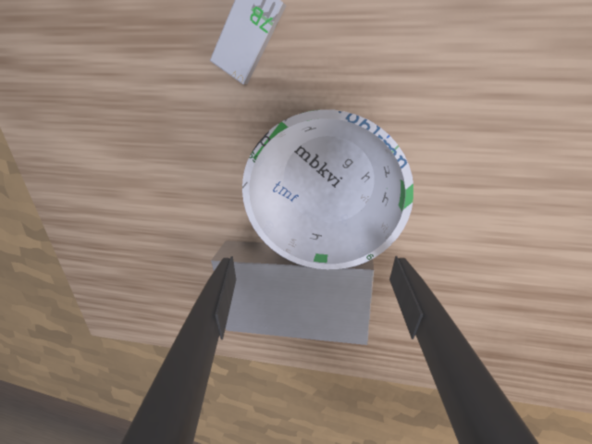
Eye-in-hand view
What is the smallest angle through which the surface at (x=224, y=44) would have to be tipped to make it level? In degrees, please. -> 0
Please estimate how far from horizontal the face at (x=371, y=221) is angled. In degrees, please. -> 56
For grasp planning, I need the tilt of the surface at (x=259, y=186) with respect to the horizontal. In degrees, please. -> 70
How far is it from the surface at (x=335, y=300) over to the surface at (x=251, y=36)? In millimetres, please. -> 192
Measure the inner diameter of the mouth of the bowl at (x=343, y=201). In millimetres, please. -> 99
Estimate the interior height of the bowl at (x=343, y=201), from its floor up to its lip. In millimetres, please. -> 34
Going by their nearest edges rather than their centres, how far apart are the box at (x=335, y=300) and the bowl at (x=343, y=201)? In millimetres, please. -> 5
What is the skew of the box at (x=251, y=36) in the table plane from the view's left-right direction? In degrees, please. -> 57
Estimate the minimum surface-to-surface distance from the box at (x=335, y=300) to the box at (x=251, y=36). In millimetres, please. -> 126
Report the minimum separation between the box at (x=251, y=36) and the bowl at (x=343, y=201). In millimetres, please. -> 40
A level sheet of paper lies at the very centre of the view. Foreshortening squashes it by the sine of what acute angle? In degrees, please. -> 61
